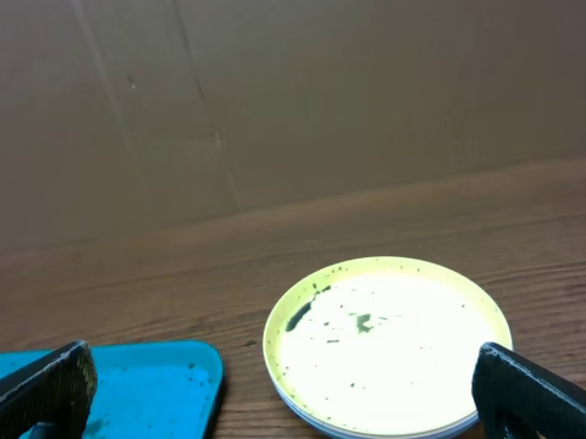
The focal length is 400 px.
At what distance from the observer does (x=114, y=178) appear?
637mm

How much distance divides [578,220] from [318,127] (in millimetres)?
334

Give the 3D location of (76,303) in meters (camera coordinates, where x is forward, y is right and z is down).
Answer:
(0.506, -0.282, 0.109)

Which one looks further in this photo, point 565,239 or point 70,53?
point 70,53

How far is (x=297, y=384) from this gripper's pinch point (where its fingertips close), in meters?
0.222

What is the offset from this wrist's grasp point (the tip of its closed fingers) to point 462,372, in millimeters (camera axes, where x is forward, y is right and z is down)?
(186, 122, 73)

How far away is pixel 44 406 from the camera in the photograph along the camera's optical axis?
7.5 cm

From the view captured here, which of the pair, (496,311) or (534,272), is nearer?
(496,311)

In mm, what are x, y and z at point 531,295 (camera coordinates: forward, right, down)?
(344, 205, 66)

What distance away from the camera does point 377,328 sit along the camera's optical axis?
334mm

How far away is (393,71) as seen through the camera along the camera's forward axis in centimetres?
53.2

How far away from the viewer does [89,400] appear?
9.3cm

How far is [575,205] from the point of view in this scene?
0.447 metres

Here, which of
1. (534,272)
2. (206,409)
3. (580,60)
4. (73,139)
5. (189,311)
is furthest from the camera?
(73,139)

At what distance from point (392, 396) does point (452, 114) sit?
0.413 meters

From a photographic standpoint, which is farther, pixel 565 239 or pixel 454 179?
pixel 454 179

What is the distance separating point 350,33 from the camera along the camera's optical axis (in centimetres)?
51.5

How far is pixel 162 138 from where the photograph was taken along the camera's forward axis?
60.0cm

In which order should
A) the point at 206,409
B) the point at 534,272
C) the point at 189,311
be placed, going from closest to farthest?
1. the point at 206,409
2. the point at 534,272
3. the point at 189,311

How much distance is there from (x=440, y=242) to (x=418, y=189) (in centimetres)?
14.7

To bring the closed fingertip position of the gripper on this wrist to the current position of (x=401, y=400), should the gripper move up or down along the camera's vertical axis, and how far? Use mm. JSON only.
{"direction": "down", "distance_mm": 90}

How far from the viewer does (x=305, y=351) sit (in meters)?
0.326

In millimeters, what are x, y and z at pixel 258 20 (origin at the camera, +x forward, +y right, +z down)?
(515, -46, -262)

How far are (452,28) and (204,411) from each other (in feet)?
1.688

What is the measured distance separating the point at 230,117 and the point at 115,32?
7.57 inches

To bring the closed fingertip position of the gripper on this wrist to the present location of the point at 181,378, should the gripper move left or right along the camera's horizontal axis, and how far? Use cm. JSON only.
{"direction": "left", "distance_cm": 9.5}

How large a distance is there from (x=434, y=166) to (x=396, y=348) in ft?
1.148
